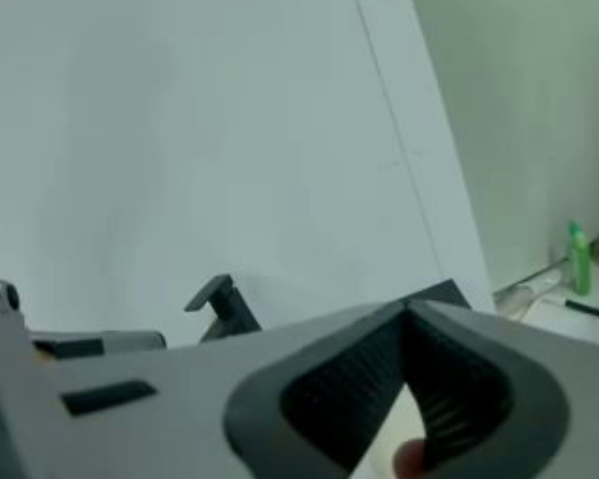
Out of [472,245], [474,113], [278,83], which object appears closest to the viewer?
[278,83]

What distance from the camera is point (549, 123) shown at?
1.673 feet

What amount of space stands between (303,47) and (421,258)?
42.5 centimetres

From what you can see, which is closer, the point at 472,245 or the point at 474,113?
the point at 472,245

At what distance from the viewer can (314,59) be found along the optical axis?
15.76 inches

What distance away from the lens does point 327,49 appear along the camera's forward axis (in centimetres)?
39.0

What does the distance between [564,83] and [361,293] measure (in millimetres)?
774

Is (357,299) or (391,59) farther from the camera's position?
(357,299)

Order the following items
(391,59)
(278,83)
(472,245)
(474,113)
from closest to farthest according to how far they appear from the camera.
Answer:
1. (391,59)
2. (278,83)
3. (472,245)
4. (474,113)

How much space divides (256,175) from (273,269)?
0.568ft

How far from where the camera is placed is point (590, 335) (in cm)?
54.0

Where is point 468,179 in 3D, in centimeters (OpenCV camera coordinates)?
(41.5, -13.7, 61.1)

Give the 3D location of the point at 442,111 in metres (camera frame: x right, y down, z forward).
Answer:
(0.226, -0.206, 0.391)

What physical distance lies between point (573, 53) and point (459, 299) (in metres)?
0.76

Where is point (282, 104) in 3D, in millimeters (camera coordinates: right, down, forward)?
(-37, -212, 438)

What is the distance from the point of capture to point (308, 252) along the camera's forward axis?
20.90 inches

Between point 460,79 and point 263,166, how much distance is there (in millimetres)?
497

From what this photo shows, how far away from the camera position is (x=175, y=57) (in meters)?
0.44

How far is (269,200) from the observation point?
0.50 meters

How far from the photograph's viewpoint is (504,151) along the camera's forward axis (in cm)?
56.6

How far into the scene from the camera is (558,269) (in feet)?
2.10

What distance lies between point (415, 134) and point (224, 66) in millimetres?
340

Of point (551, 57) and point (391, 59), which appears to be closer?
point (391, 59)
